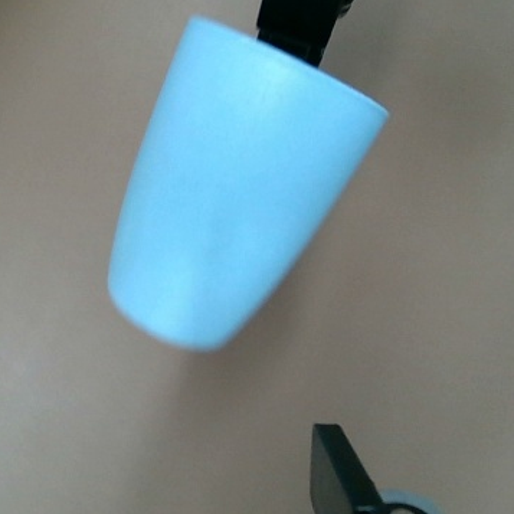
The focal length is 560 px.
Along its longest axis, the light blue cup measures 5.3 in.
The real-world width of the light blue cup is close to 3.4 in.
